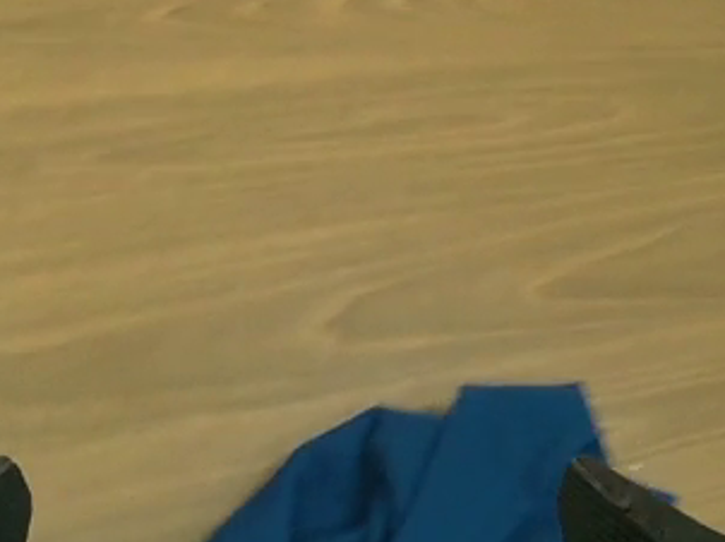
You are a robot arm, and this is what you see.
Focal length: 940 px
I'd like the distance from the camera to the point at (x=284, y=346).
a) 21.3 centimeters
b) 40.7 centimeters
b
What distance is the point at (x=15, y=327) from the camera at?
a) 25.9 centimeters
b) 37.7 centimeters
b
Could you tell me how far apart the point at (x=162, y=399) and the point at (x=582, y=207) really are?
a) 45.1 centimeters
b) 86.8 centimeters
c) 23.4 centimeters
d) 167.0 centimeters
c
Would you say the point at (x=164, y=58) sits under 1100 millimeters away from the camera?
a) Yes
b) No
a
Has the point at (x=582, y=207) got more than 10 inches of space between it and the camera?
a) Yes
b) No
a
